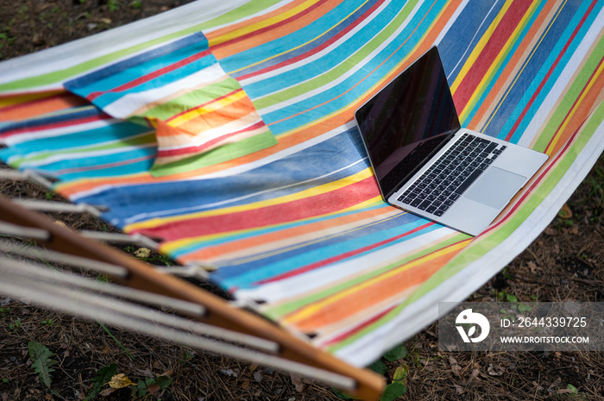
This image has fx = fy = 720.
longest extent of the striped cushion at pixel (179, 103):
16 inches.
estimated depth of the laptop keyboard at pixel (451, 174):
60 inches.
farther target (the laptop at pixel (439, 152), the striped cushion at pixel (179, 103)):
The laptop.
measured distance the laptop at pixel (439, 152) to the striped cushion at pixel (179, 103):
24 inches.
